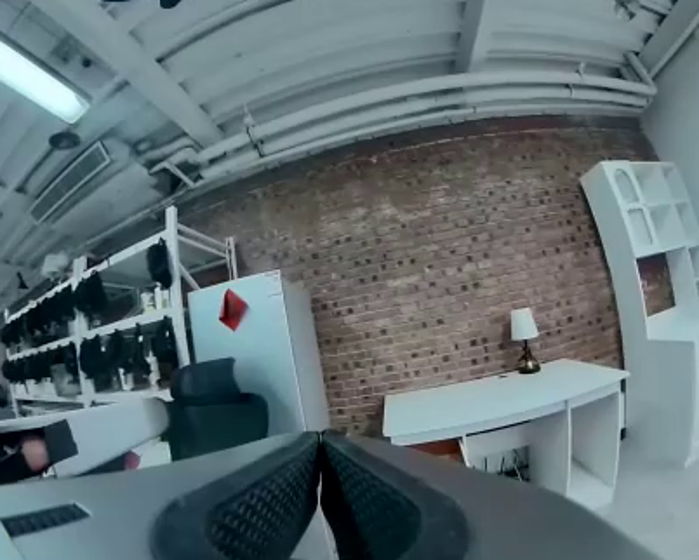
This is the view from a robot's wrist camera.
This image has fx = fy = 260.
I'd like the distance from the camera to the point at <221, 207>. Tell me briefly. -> Around 1.92 metres.
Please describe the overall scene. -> The scene is an indoor space with a brick wall beneath a ceiling of exposed pipes and beams. White furniture stands along the wall, and racks holding many dark items are on the left. Part of a gripper occupies the bottom of the view.
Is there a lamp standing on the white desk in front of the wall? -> Yes, there is.
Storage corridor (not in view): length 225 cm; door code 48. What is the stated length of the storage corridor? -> The stated length of the storage corridor is 225 cm.
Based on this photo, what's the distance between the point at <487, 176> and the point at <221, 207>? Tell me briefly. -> Close to 2.02 metres.
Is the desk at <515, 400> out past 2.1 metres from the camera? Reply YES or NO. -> NO.
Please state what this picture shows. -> The picture shows a wide-angle view of an indoor room with a brick wall, white furniture and storage shelves, seen past a dark gripper in the foreground.
